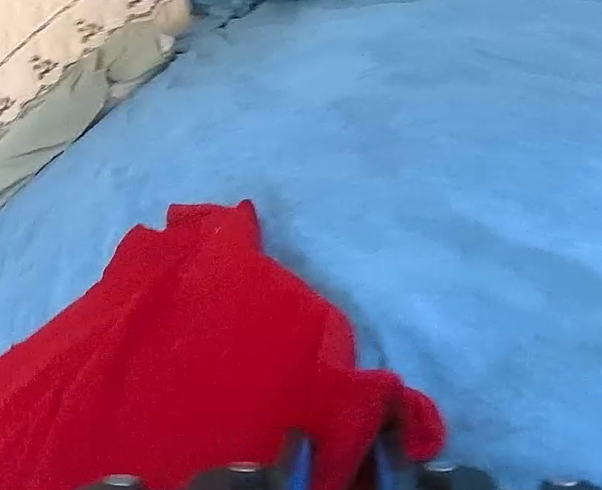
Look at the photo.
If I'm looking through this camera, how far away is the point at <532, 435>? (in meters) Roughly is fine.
Approximately 0.12 m.
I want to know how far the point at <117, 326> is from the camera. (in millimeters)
Approximately 210 mm.
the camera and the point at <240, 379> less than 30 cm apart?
Yes.
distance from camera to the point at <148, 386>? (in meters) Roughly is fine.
Approximately 0.19 m.
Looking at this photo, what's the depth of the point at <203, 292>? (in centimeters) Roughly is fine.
Approximately 21 cm.
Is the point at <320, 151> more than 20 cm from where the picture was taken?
Yes.
